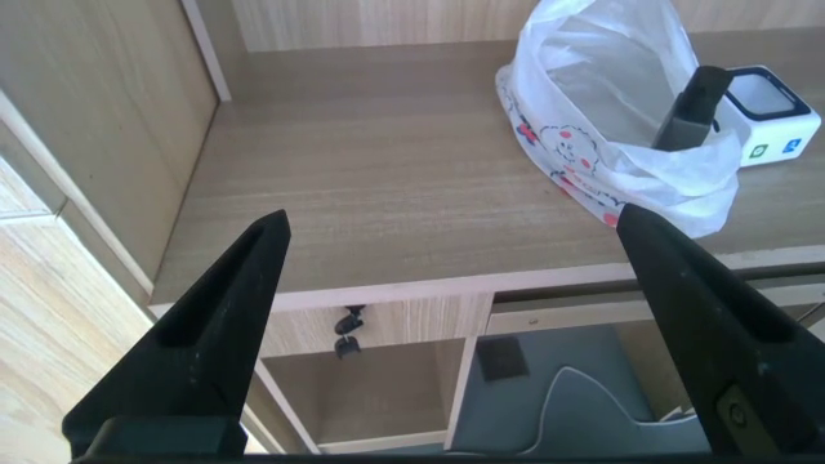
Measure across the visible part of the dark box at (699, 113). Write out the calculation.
True span ≈ 3.5 cm
Edge pixels: (676, 102), (714, 121)
Span in pixels = √((714 - 676)² + (121 - 102)²) = 42 px
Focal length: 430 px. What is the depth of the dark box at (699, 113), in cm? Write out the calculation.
Depth = focal length × true span / span in pixels = 430 × 3.5 / 42 = 35.8 cm
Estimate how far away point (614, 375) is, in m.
1.03
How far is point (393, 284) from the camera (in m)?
0.36
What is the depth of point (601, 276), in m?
0.39
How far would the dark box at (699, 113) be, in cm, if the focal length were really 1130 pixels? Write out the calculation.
Depth = focal length × true span / span in pixels = 1130 × 3.5 / 42 = 94.2 cm
